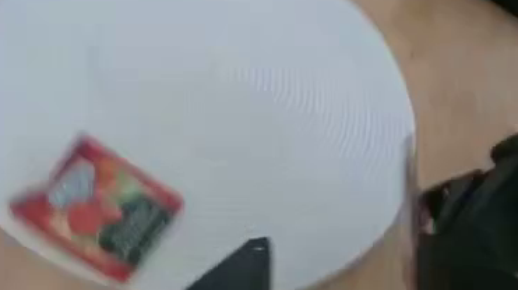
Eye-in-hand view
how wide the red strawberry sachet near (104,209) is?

Around 7.3 cm.

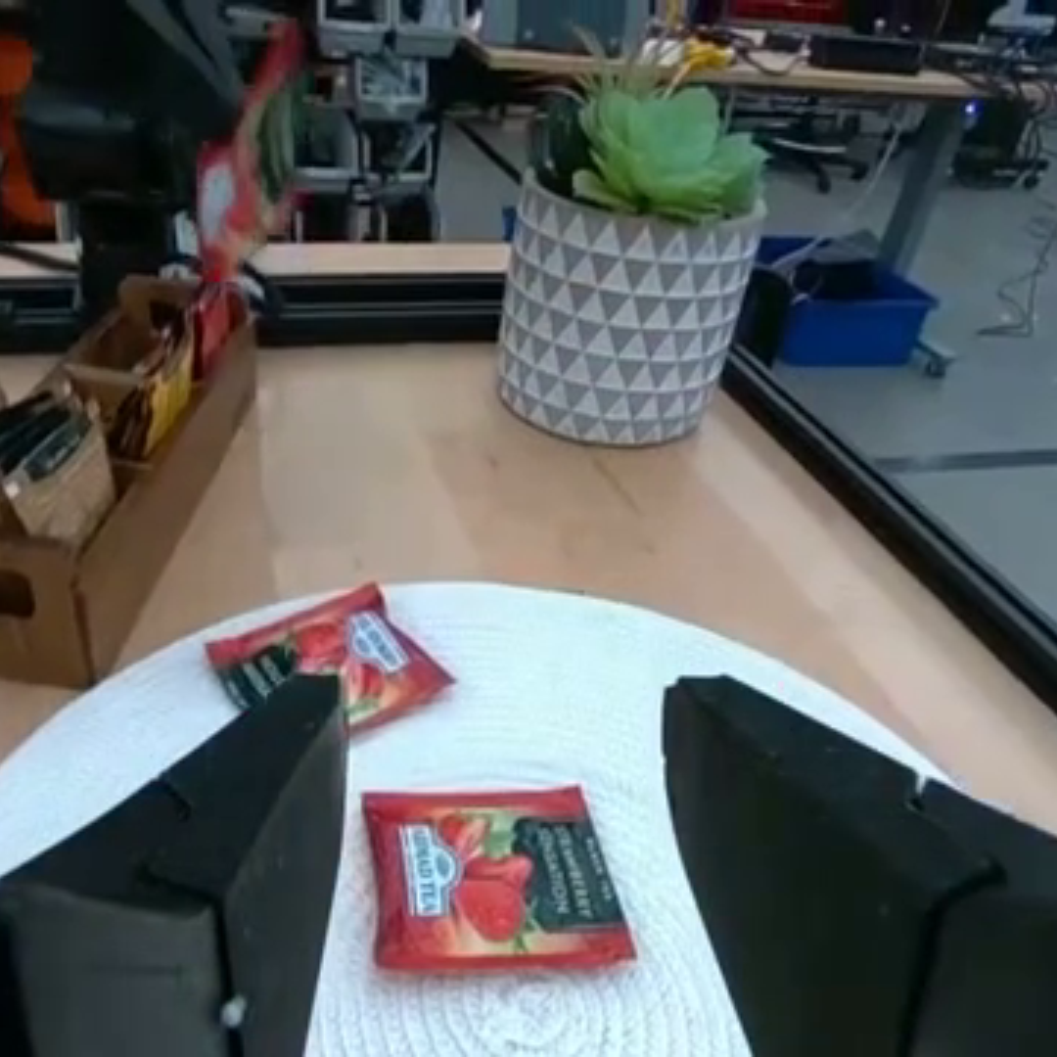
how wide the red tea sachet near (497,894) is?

Around 7.1 cm.

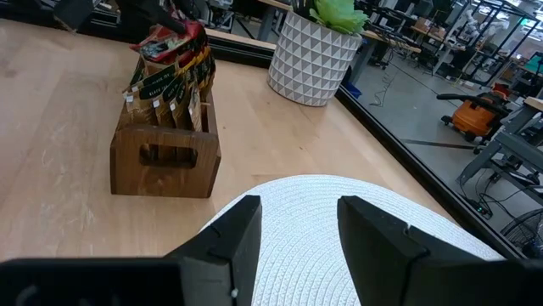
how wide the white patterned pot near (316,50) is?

Around 12.1 cm.

